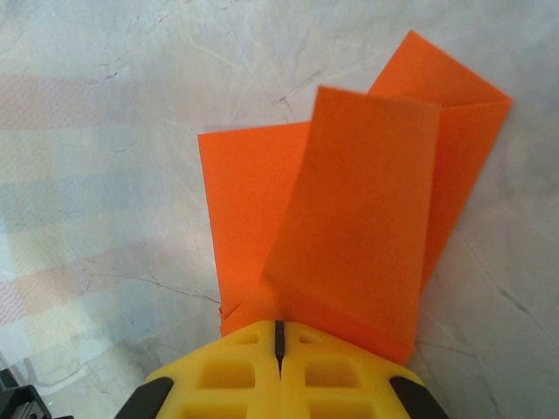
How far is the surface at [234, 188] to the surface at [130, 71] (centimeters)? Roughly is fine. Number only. 6
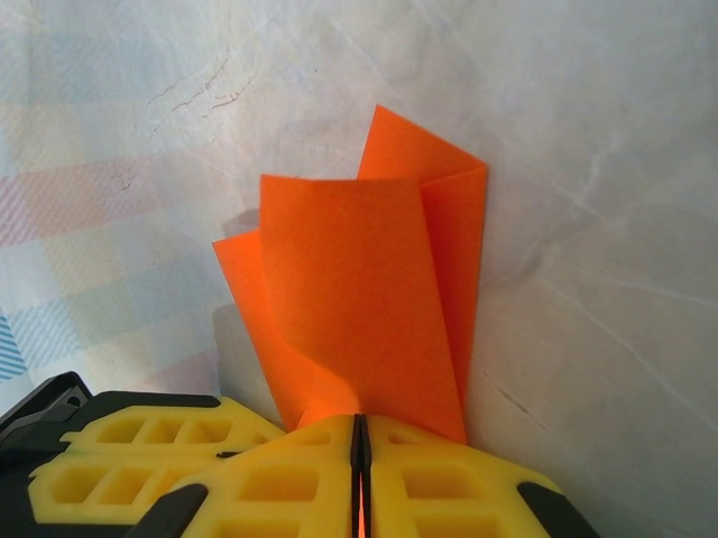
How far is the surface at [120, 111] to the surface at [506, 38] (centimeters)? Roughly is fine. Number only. 12
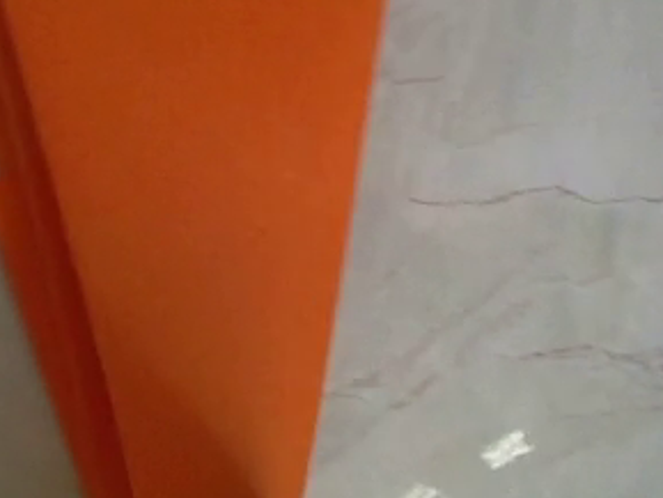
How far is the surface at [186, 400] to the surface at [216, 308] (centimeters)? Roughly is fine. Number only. 1
